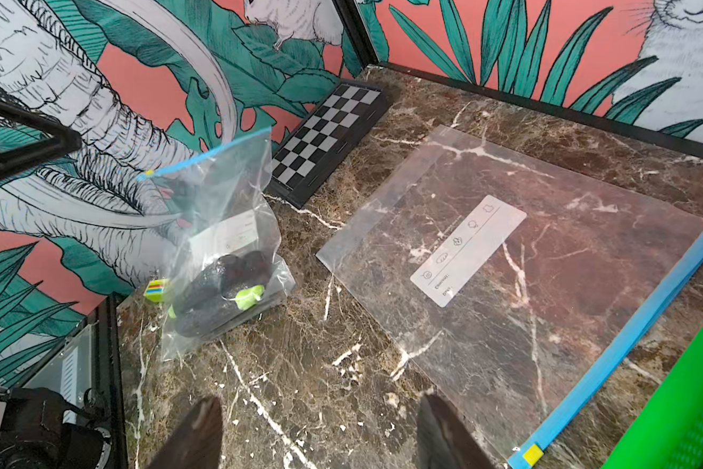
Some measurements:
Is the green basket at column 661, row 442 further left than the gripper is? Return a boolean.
False
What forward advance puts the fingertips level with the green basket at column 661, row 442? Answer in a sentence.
For the fingertips to be even with the green basket at column 661, row 442, the arm must advance 2 inches.
